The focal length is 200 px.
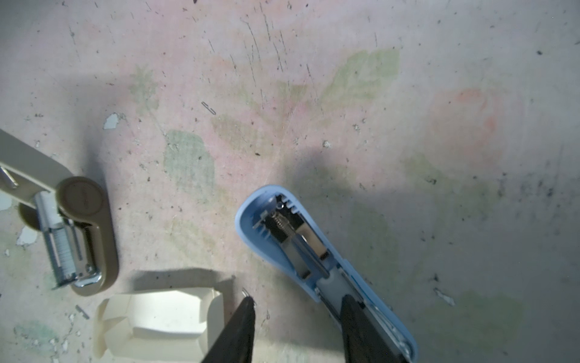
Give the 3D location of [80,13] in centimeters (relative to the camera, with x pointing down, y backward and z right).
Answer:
(-12.0, -15.0, -15.6)

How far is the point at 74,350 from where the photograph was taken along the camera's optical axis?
0.131 meters

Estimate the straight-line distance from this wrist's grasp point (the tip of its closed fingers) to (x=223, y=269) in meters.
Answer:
0.051

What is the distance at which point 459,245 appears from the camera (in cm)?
10.8

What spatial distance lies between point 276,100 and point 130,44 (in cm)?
11.4

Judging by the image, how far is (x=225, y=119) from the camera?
5.11 inches

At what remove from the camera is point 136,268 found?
0.425 ft

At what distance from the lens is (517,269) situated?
0.104 metres

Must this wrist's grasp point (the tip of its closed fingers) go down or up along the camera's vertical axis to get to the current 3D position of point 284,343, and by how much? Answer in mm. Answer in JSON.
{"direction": "down", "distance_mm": 30}

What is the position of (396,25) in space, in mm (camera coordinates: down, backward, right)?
(-91, -121, 60)

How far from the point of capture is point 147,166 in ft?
0.439

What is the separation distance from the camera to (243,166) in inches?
4.96

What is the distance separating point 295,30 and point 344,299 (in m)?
0.146

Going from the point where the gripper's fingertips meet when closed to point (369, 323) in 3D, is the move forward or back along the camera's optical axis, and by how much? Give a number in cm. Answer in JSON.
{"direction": "back", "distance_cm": 1.9}

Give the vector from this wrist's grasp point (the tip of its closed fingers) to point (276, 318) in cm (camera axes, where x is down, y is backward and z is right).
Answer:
(1.8, -2.2, -1.0)

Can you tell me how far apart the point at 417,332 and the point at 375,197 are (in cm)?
6.9

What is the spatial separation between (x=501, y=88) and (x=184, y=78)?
0.619 ft

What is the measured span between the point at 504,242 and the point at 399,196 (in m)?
0.056

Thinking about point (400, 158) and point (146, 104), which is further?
point (146, 104)

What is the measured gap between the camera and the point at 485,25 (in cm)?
11.5

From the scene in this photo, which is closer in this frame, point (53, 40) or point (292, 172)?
point (292, 172)

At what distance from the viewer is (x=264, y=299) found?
0.388ft

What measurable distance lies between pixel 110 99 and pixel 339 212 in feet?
0.560

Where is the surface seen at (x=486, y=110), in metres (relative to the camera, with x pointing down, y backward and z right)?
(-0.041, -0.112, 0.104)

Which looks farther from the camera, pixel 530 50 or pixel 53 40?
pixel 53 40
